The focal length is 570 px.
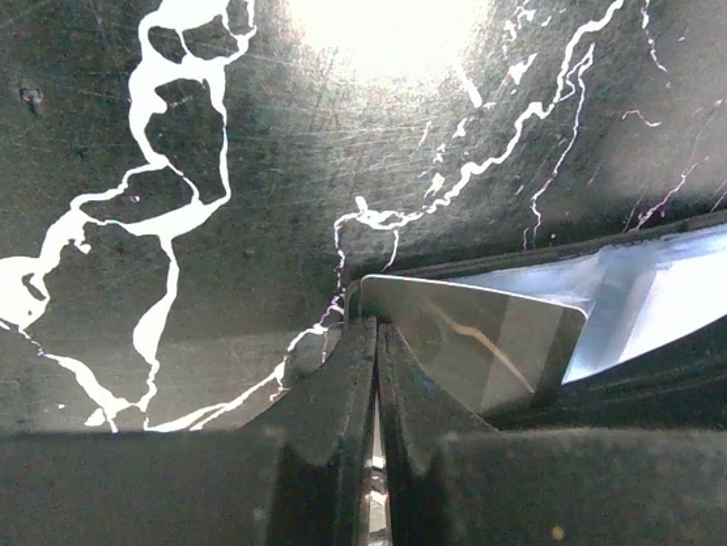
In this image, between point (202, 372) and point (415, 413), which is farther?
point (202, 372)

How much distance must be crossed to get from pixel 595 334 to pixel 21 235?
156 mm

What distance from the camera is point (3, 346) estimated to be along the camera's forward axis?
121 mm

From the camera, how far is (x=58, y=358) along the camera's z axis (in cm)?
12.9

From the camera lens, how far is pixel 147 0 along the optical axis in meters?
0.082

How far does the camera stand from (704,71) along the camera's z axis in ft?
0.410

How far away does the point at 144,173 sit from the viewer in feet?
0.335

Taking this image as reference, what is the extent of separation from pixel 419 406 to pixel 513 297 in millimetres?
61

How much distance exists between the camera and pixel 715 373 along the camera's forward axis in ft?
0.387

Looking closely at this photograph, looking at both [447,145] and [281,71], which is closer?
[281,71]

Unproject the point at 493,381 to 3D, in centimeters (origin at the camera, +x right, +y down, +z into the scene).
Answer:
(3.5, 2.9, 15.1)

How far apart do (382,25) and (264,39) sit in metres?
0.020

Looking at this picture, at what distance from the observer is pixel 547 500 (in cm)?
3.1

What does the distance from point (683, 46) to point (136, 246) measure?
0.122 m

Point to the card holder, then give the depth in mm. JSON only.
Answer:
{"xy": [676, 290], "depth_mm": 174}

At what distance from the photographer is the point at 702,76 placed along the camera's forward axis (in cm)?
12.6

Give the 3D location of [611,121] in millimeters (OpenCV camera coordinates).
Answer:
(57, -35, 128)

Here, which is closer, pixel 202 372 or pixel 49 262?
pixel 49 262
